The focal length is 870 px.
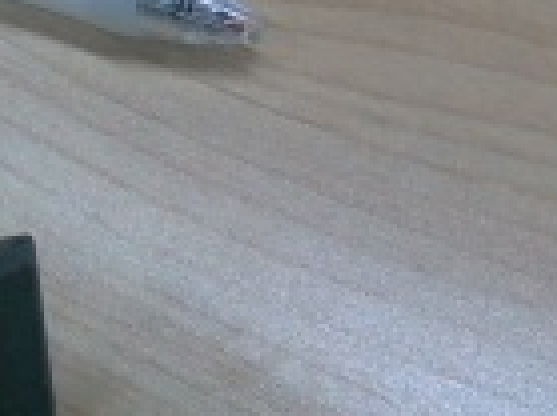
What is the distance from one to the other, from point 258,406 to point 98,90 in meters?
0.051

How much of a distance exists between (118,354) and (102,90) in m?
0.039

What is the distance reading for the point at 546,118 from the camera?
116 mm

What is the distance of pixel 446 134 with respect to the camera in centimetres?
11.6

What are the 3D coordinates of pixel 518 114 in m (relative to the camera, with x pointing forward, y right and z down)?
(0.116, 0.033, -0.013)

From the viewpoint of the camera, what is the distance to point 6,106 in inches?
4.92

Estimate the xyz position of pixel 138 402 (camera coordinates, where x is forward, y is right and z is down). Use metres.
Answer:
(0.103, -0.016, 0.023)

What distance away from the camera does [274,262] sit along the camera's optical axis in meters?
0.110

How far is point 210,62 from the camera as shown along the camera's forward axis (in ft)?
0.411

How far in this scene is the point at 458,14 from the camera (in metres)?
0.125

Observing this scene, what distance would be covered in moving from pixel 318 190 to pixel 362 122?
1.2 centimetres

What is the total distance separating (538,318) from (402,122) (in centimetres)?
3.2

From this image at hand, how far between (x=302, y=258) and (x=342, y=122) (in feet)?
0.068

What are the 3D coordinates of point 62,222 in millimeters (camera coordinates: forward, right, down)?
(115, -27, 2)

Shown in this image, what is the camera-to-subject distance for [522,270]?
106 mm

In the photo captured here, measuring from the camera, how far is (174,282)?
4.33 inches

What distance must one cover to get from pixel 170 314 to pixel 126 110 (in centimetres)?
3.1

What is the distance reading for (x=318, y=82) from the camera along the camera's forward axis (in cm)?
12.2

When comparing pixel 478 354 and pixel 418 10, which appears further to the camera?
pixel 418 10

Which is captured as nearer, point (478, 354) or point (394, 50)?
point (478, 354)
